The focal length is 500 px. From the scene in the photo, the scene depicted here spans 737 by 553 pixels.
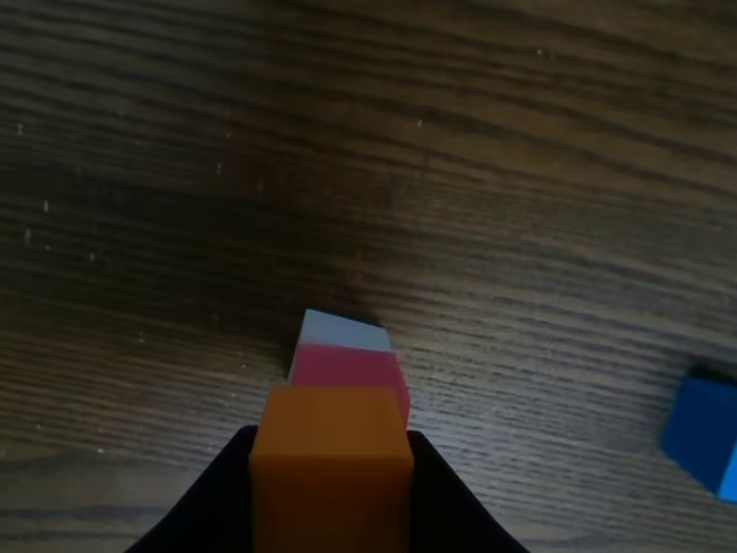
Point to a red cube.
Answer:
(349, 378)

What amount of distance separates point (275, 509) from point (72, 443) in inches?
4.53

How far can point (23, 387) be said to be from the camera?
15.2cm

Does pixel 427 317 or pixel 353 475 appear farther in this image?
pixel 427 317

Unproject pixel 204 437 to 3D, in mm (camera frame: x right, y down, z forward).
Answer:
(-54, 53, 159)

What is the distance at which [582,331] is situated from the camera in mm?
162

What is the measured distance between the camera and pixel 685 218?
6.24 inches

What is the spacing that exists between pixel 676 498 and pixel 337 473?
0.496 ft

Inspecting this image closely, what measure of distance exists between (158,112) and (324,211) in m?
0.057

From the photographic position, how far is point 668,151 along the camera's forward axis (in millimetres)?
155

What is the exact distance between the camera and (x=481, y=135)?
150mm

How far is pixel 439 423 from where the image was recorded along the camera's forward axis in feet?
0.539

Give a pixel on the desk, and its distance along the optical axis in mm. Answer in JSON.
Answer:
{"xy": [76, 183], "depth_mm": 143}

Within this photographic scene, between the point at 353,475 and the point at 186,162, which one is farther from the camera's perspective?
the point at 186,162

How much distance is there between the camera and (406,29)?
0.143 meters

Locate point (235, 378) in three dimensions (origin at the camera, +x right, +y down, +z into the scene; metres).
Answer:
(-0.043, 0.033, 0.157)

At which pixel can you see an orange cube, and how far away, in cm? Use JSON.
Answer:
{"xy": [329, 443], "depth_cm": 8.2}

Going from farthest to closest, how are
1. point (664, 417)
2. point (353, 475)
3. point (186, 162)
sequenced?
point (664, 417) > point (186, 162) > point (353, 475)

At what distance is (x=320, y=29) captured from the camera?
0.141m

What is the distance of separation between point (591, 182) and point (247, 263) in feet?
0.349
